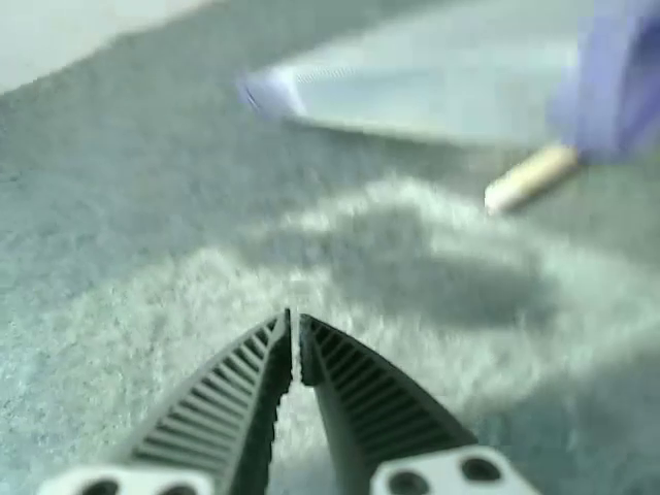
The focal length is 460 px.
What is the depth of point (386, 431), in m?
0.087
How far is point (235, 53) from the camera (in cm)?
35.9
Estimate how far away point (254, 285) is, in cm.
25.2
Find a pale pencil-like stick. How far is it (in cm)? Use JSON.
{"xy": [555, 160], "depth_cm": 24.1}
